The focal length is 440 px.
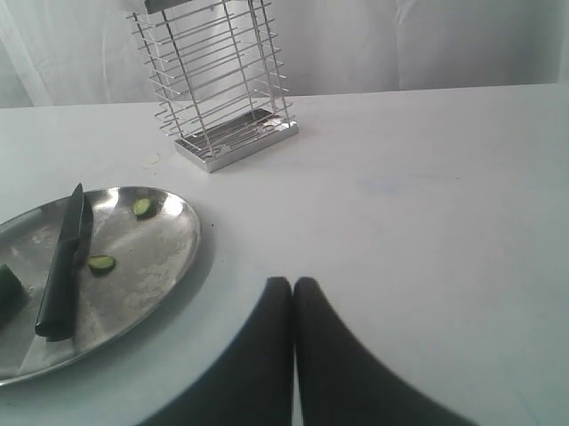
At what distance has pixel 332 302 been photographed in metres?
0.34

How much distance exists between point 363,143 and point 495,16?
317mm

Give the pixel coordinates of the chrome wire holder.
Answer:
[216,80]

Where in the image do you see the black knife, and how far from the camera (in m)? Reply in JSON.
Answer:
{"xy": [60, 265], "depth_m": 0.398}

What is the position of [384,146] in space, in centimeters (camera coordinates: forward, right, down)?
(53.6, 12.4, -5.8)

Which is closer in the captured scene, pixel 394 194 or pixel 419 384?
pixel 419 384

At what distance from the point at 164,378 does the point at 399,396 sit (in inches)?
11.10

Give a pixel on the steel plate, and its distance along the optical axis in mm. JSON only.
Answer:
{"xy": [169, 245], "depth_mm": 426}

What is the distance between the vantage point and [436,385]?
27.0 centimetres

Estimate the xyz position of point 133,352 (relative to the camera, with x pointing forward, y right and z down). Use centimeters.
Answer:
(32.9, -11.1, 11.8)

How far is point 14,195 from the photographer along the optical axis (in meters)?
0.58

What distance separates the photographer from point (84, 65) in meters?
0.91

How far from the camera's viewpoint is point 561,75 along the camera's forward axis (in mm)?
680

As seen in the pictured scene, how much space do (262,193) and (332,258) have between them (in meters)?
0.14

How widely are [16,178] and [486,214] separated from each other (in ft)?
1.98

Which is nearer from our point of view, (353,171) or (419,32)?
(353,171)

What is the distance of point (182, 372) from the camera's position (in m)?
0.31

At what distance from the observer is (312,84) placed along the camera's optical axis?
79.2 cm

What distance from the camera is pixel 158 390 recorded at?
30.1 centimetres
